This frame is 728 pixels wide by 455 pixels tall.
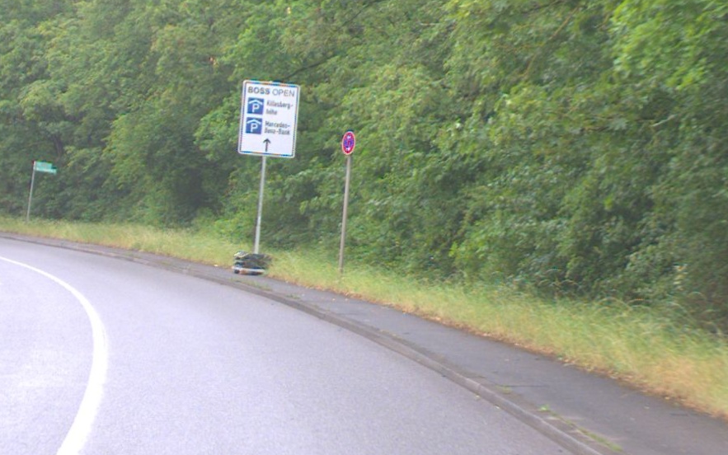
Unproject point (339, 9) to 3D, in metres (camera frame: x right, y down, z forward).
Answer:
(-0.57, -5.05, 65.93)

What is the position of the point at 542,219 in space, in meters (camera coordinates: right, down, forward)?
(2.70, -0.12, 42.63)

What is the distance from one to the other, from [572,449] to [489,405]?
4054 millimetres

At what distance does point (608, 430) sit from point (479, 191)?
3459 cm

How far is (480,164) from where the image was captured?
53.1 meters

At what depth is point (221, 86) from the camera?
76.5 meters

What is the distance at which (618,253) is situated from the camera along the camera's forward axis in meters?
39.7

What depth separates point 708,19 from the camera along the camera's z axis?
836 inches

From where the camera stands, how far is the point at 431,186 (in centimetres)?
5601

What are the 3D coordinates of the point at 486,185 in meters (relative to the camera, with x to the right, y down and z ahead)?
(2.29, -0.78, 53.22)

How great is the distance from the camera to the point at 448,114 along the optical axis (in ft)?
178

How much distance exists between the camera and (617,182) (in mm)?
39620

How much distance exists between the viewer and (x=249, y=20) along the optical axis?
76.7 metres

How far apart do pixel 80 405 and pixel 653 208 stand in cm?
1832

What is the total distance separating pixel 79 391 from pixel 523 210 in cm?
2021

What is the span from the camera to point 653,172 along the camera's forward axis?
126ft

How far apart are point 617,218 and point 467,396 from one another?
638 inches
